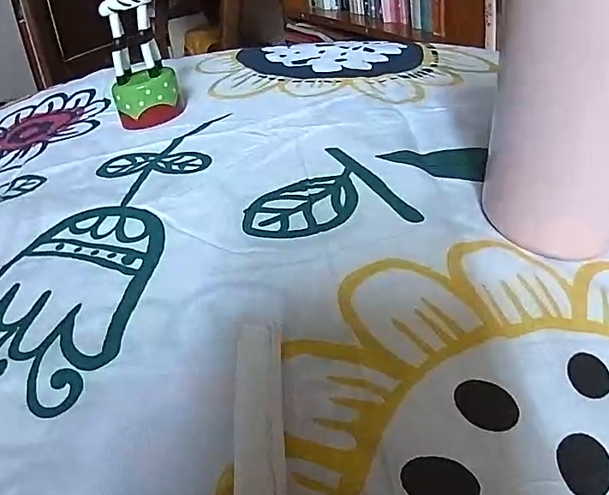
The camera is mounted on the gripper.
between pixel x=510, y=275 and pixel x=47, y=11 which is further from camera
Pixel x=47, y=11.
Of the two, pixel x=223, y=6 and pixel x=24, y=145, which one is farther back?
Pixel x=223, y=6.
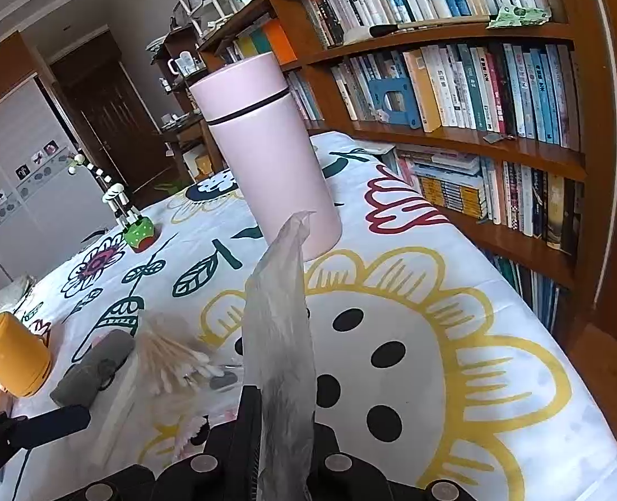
between pixel x=208, y=120 and pixel x=357, y=20 which is further from camera
Pixel x=357, y=20.
Of the two, pixel x=481, y=374 and pixel x=117, y=184, which one is farther back?
Pixel x=117, y=184.
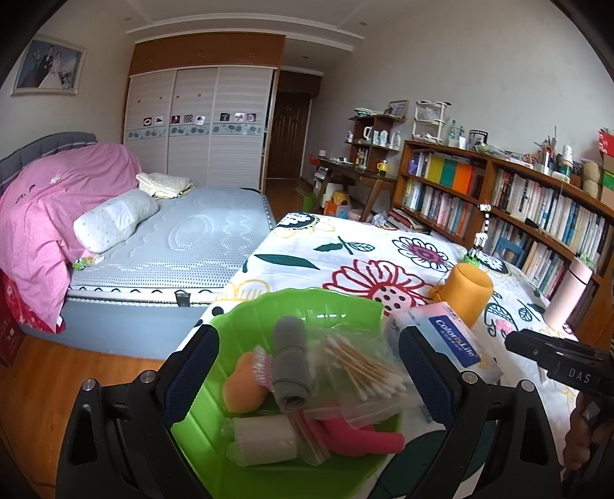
between pixel x=165, y=351 and pixel x=308, y=85 which is further from camera
Pixel x=308, y=85.
Of the two, pixel x=116, y=318 and pixel x=226, y=369, which one is farther back?
Pixel x=116, y=318.
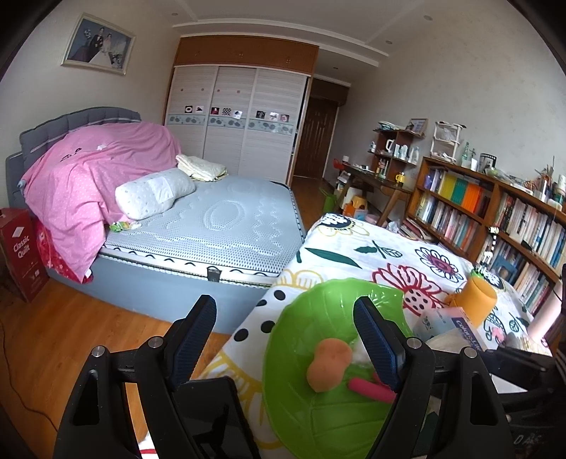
between pixel x=342, y=180 and pixel x=398, y=275 which is further from camera
Pixel x=342, y=180.
Of the two, pixel x=387, y=333 and pixel x=283, y=258, which one is farther back?
Pixel x=283, y=258.
